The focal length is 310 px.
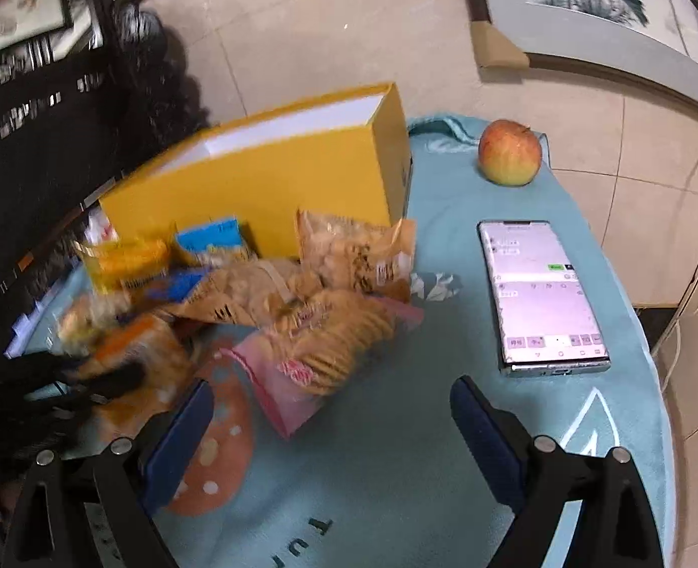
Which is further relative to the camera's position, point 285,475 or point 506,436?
point 285,475

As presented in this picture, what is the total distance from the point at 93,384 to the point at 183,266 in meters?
0.18

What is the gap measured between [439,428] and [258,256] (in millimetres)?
204

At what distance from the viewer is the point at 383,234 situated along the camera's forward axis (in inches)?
7.71

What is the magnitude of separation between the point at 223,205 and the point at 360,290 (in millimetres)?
133

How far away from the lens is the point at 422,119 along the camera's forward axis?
48.7 cm

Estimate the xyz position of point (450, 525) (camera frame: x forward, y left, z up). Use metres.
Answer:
(0.105, -0.049, -0.110)

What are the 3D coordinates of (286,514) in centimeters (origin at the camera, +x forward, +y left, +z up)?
(12.4, 3.1, -11.8)

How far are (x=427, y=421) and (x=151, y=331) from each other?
17.6cm

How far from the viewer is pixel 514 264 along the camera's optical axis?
210 millimetres

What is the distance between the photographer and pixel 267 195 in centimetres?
21.9

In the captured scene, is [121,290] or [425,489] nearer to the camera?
[425,489]

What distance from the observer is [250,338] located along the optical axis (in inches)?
7.05

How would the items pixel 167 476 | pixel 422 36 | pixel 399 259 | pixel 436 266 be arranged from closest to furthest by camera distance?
1. pixel 167 476
2. pixel 399 259
3. pixel 436 266
4. pixel 422 36

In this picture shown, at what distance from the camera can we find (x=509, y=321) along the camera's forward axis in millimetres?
174

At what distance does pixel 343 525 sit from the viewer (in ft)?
0.38

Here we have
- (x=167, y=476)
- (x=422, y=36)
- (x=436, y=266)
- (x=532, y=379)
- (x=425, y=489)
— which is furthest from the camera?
(x=422, y=36)

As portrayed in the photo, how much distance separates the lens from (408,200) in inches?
13.13

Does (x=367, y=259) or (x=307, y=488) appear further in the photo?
(x=367, y=259)

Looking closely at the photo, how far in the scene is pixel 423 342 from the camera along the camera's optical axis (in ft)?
0.63

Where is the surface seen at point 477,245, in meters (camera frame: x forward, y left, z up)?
(0.251, -0.112, 0.034)

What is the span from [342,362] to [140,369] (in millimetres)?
126

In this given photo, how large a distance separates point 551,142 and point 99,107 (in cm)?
90.4
